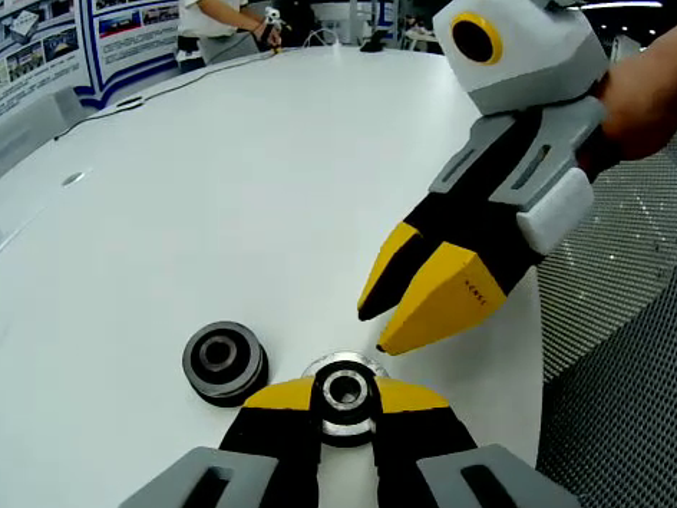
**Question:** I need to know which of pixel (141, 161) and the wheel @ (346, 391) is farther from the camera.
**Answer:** pixel (141, 161)

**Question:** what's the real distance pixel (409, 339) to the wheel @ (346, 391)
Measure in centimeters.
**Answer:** 4.3 cm

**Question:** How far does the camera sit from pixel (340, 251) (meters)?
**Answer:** 0.215 m

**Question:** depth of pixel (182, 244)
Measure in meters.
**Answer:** 0.221 m

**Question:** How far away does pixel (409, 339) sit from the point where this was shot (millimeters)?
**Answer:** 105 mm

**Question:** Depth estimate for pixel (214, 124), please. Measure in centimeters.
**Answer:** 43.0 cm

